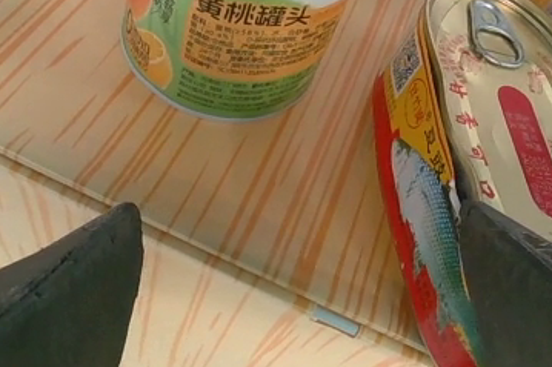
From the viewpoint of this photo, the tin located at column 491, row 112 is 18.9 centimetres away.
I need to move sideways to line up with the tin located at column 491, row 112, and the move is 6.0 centimetres right.
